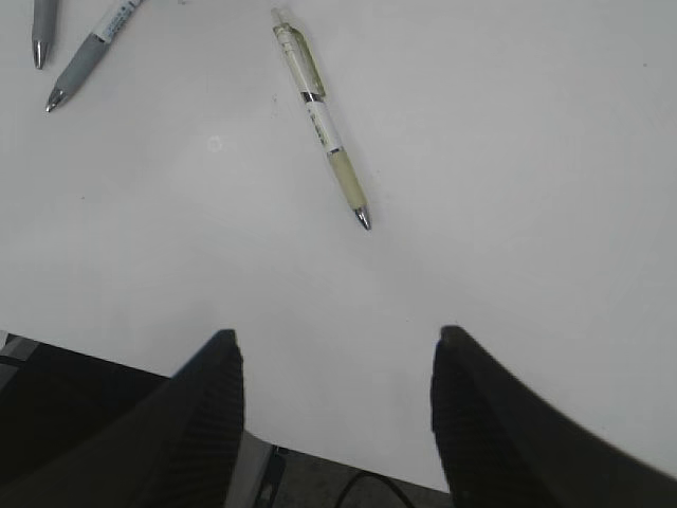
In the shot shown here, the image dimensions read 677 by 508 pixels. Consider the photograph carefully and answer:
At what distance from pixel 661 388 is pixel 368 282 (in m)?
0.210

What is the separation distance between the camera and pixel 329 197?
33.9 centimetres

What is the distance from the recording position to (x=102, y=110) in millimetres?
332

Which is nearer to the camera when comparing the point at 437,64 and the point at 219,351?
the point at 219,351

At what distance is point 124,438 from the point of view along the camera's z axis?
0.248 ft

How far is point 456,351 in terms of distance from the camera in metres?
0.102

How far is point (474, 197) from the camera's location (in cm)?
34.1

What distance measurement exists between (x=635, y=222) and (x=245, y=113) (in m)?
0.264

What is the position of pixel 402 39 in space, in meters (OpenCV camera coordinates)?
(0.040, -0.124, 0.334)

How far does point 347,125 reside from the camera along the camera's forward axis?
337 mm

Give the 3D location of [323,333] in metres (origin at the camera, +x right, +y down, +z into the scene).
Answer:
(-0.011, 0.066, 0.344)

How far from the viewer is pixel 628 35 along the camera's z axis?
0.337 m

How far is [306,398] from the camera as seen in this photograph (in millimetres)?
346

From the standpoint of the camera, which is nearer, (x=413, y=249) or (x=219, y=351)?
(x=219, y=351)

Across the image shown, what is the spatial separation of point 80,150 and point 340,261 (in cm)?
18.0

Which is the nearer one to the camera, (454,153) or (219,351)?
(219,351)

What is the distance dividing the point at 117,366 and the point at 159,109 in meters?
0.176

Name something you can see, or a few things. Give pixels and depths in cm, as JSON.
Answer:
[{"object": "yellowish pen", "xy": [319, 115], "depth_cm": 32.6}]
